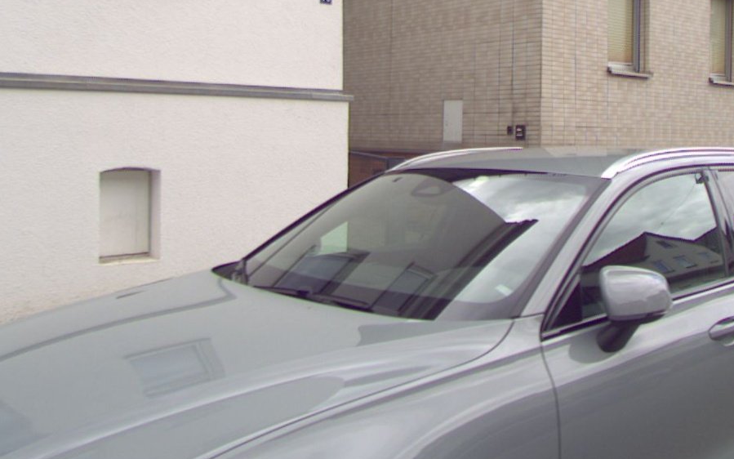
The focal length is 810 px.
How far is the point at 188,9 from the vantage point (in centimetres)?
617

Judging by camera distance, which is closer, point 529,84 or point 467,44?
point 529,84

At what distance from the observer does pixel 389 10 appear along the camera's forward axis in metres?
10.6

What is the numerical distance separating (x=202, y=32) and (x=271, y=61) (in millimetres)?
632

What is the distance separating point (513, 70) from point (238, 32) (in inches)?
145

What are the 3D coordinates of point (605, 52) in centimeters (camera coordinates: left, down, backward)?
(-280, -199, -924)

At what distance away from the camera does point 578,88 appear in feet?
29.6

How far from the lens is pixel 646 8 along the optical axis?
32.2 feet

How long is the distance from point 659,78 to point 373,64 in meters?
3.76

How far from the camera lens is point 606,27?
362 inches

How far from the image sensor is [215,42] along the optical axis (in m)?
6.34

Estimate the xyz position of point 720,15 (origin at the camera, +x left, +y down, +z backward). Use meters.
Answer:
(-5.04, -2.91, -11.10)

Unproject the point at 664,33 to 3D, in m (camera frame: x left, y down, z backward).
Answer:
(-3.77, -2.38, -9.91)

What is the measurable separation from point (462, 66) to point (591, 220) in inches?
213

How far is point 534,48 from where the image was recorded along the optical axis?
869cm

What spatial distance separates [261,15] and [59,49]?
1.64 metres

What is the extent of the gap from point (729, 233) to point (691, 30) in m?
7.47

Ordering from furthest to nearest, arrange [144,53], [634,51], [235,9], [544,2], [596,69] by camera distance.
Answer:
[634,51] → [596,69] → [544,2] → [235,9] → [144,53]

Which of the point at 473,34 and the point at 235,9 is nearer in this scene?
the point at 235,9

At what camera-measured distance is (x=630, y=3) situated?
985 cm

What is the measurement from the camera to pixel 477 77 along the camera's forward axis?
9.38m

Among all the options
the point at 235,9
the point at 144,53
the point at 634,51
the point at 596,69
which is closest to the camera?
the point at 144,53

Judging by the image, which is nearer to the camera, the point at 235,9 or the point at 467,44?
the point at 235,9
